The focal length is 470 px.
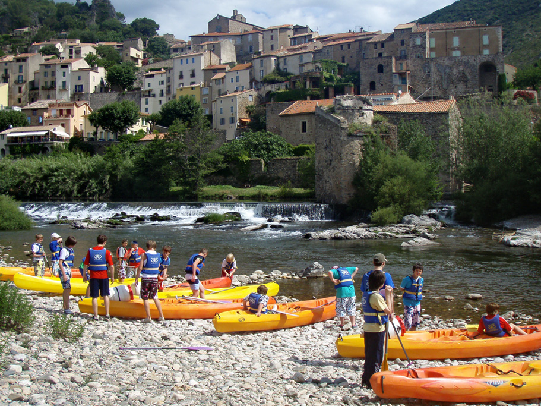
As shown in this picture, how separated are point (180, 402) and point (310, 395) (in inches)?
53.9

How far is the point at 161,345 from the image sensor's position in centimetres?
674

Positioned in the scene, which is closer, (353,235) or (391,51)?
(353,235)

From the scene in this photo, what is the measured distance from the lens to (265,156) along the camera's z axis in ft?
138

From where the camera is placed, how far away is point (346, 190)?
2701cm

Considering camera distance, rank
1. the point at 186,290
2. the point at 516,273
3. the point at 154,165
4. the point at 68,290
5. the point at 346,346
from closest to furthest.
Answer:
the point at 346,346
the point at 68,290
the point at 186,290
the point at 516,273
the point at 154,165

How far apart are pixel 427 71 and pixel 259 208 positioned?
32.8m

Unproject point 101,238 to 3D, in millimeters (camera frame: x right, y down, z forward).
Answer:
(-2753, 572, 7713)

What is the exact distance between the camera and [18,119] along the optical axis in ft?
192

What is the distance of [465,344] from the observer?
629 cm

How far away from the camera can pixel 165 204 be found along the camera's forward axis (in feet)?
101

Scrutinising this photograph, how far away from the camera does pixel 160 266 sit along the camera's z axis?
805 cm

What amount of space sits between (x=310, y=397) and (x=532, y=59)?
231 feet

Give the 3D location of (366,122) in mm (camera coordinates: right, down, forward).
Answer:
(5703, -4789, 28148)

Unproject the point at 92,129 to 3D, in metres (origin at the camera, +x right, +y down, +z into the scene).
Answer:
(-23.15, -9.57, 61.38)

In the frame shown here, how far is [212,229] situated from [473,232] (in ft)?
39.9

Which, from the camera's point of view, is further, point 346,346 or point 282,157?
point 282,157

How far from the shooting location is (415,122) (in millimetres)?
28504

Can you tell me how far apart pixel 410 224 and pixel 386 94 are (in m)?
22.8

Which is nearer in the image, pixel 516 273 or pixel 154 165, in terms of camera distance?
pixel 516 273

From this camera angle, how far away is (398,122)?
96.7 feet

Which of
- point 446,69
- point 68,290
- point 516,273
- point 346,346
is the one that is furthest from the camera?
point 446,69

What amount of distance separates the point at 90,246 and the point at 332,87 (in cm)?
4304
